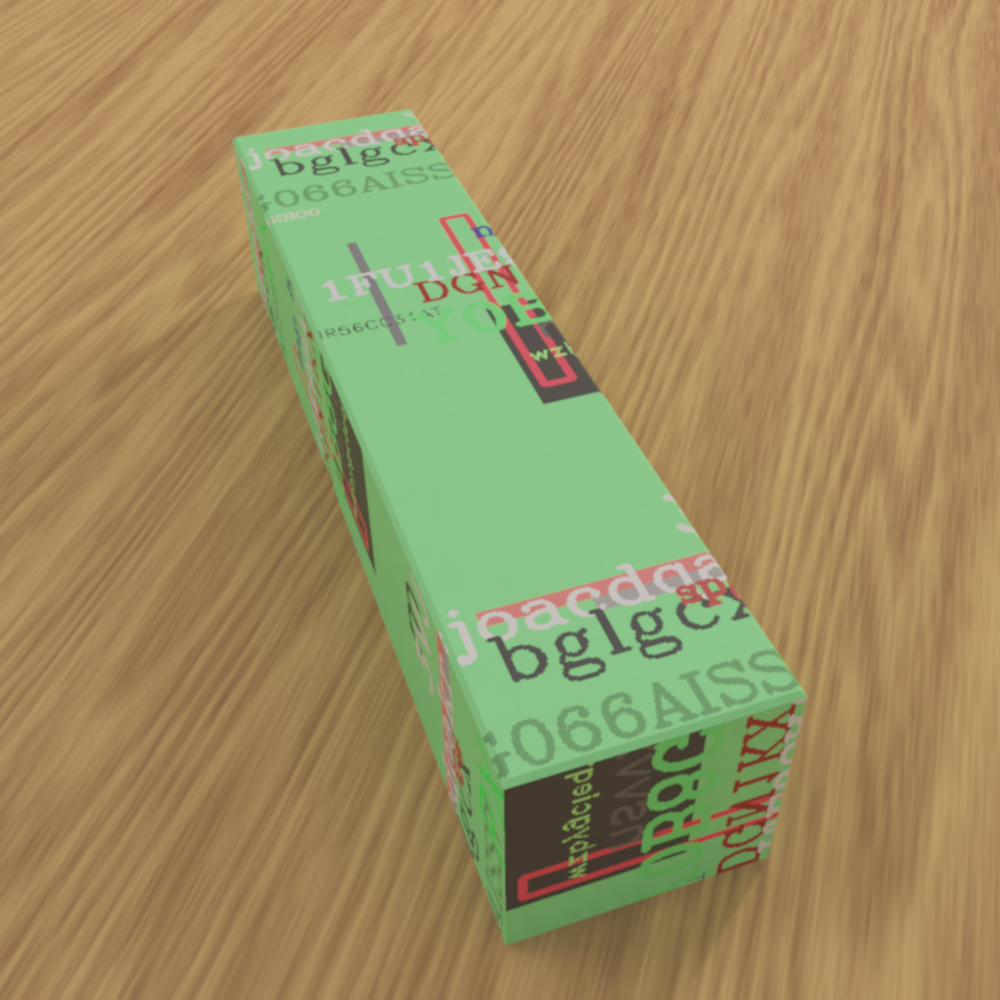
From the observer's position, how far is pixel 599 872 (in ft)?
0.55

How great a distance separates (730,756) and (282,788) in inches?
2.88

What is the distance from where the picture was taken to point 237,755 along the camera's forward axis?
7.83 inches

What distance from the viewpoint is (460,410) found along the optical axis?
20.0cm

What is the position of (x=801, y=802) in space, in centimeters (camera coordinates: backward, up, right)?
(-19.1, -4.7, 4.7)

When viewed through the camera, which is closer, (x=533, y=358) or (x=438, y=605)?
(x=438, y=605)

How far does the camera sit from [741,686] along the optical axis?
15.8 centimetres

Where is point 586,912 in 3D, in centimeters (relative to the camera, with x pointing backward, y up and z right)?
(-17.5, -5.8, 1.2)

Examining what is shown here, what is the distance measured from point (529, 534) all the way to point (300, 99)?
244 mm

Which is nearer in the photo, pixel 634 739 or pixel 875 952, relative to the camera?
pixel 634 739

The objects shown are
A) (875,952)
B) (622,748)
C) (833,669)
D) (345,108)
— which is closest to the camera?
(622,748)

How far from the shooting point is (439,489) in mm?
186

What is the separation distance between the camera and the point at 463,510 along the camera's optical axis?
7.20 inches

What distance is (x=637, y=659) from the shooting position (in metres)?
0.16

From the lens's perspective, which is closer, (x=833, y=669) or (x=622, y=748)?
(x=622, y=748)

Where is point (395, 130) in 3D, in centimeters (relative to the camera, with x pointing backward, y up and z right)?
(-27.4, 8.2, -2.3)

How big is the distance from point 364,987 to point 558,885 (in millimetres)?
31

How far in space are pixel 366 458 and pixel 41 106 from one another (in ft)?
0.80

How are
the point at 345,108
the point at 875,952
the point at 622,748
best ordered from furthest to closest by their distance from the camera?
the point at 345,108 > the point at 875,952 > the point at 622,748

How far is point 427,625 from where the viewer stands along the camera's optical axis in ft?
0.57

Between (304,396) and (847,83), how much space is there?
22.1 cm

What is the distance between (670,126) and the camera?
1.184ft

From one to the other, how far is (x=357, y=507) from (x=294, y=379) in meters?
0.06
